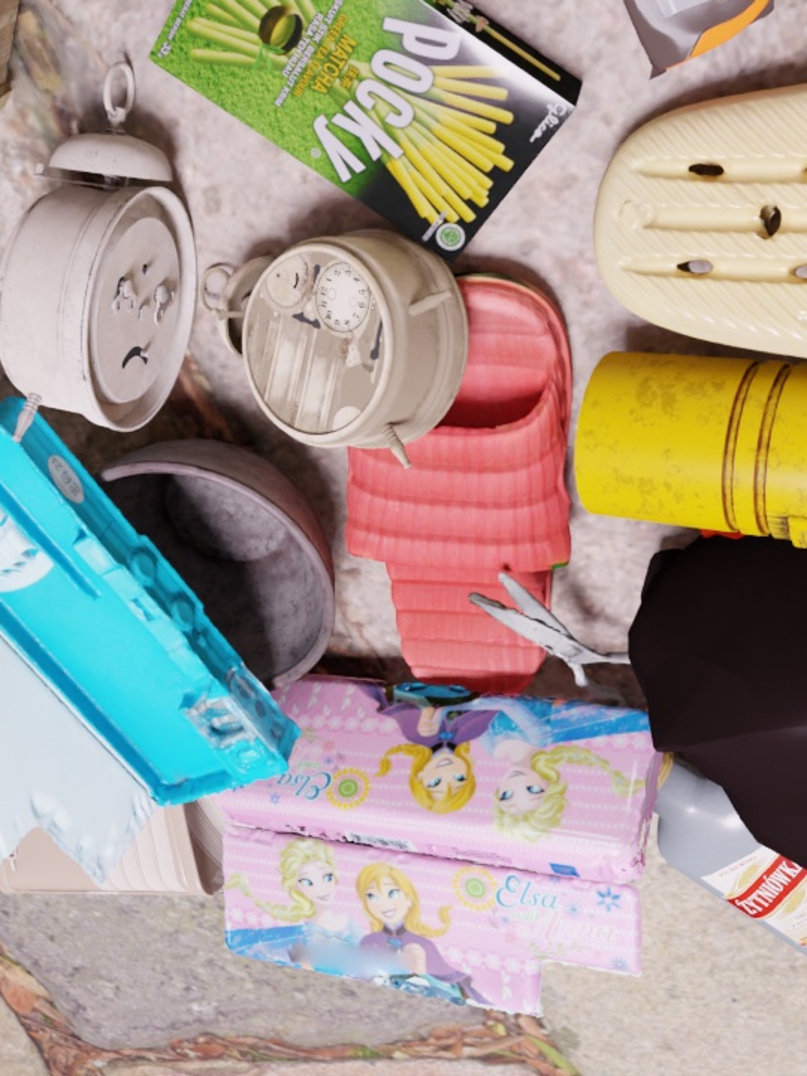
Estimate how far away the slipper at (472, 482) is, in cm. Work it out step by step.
Edge pixels: (475, 275), (472, 690)
Physical size parallel to the image plane ≈ 19.3 cm
Apparent size = √((475 - 472)² + (690 - 275)²) = 415 px
Focal length ≈ 1370 px
Depth = focal length · physical size / apparent size = 1370 · 19.3 / 415 = 63.7 cm
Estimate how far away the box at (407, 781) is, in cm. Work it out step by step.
Edge pixels: (198, 801), (655, 801)
Physical size parallel to the image plane ≈ 22.9 cm
Apparent size = 655 - 198 = 457 px
Depth = focal length · physical size / apparent size = 1370 · 22.9 / 457 = 68.6 cm
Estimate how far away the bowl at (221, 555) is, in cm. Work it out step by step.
Edge pixels: (141, 447), (317, 661)
Physical size parallel to the image plane ≈ 13.8 cm
Apparent size = √((317 - 141)² + (661 - 447)²) = 277 px
Depth = focal length · physical size / apparent size = 1370 · 13.8 / 277 = 68.3 cm
